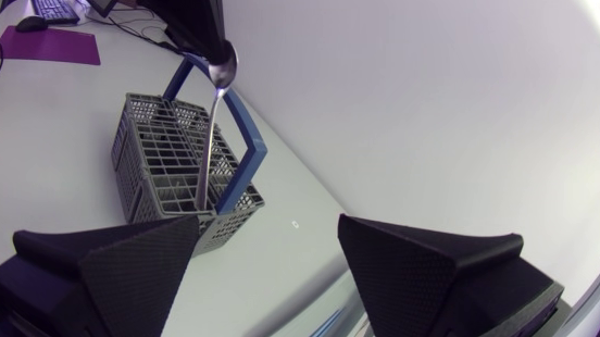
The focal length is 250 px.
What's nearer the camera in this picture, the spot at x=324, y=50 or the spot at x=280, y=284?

spot at x=280, y=284

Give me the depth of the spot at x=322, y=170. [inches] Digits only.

31.8

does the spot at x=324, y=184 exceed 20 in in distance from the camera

yep

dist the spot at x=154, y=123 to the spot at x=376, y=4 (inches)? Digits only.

29.4

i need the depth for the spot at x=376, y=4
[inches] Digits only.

25.5

